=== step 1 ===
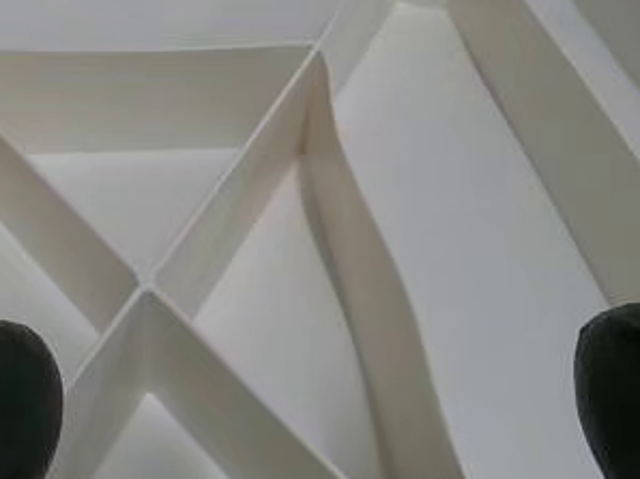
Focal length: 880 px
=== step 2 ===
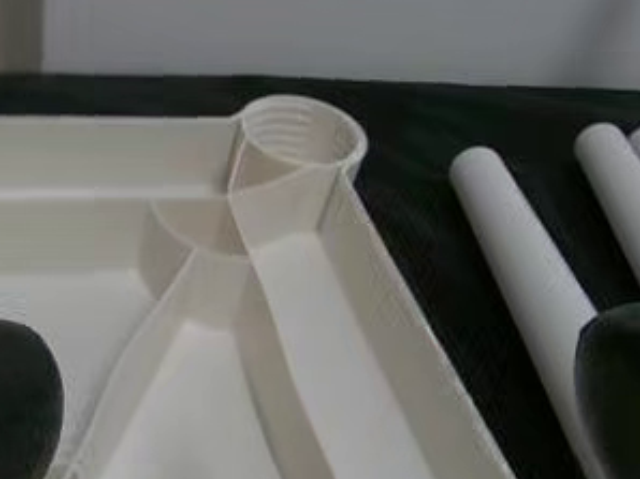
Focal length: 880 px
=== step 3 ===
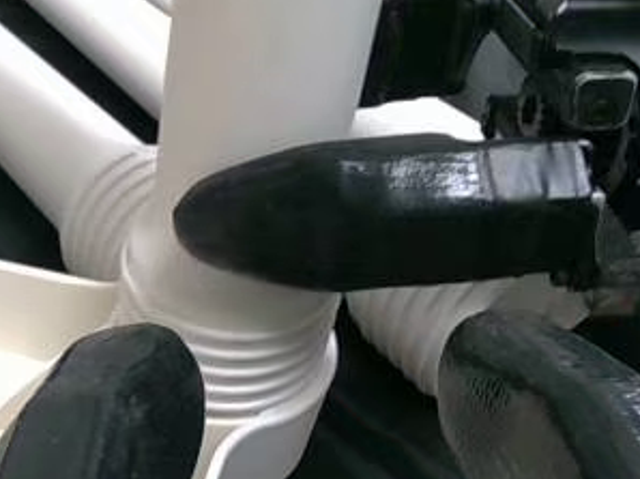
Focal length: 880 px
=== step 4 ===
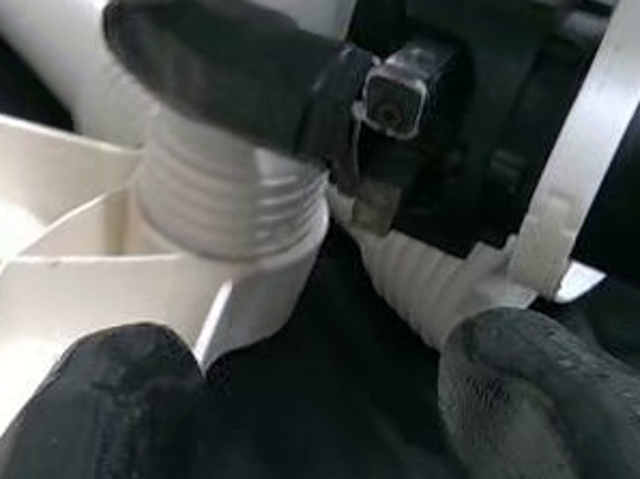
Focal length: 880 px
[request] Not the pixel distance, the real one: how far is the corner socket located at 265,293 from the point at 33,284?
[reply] 60 millimeters.
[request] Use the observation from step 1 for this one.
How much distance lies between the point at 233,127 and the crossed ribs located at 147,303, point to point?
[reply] 61 millimeters.
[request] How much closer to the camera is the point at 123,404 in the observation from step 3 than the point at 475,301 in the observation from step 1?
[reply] 110 millimeters.
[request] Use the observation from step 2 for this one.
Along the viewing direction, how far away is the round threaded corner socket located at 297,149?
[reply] 285 millimeters.
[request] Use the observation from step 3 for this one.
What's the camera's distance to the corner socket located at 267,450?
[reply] 201 millimeters.
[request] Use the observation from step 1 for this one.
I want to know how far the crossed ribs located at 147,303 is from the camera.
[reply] 152 millimeters.
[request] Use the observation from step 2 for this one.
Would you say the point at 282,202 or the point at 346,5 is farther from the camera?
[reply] The point at 346,5.
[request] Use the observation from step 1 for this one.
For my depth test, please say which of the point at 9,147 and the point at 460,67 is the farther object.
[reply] The point at 460,67.
